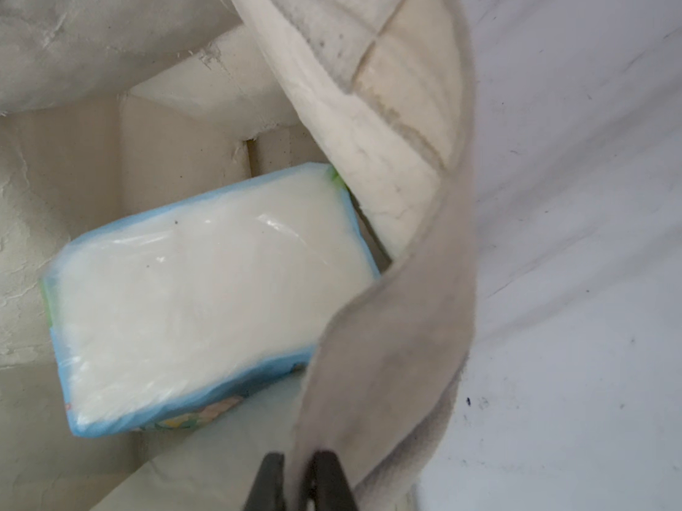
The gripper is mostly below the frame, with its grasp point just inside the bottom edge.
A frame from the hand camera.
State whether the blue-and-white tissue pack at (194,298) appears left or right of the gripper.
Left.
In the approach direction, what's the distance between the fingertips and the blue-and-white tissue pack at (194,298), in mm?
56 mm ahead.
